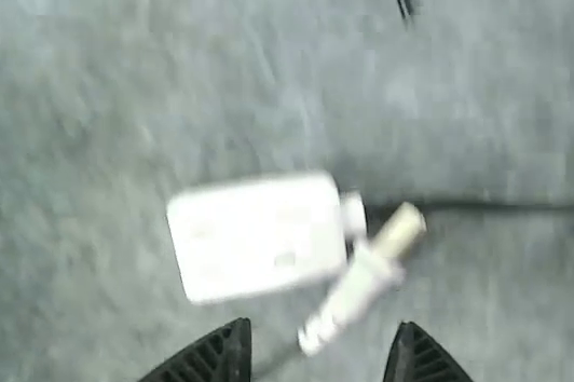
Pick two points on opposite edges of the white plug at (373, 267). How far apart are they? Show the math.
Real size ~ 5.7 cm
Opposite edges: (297, 332), (426, 223)
Size in the image = sqrt((426 - 297)**2 + (332 - 223)**2) = 169 px
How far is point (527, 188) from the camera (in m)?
0.152
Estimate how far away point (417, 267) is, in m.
0.160
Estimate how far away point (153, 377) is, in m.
0.104
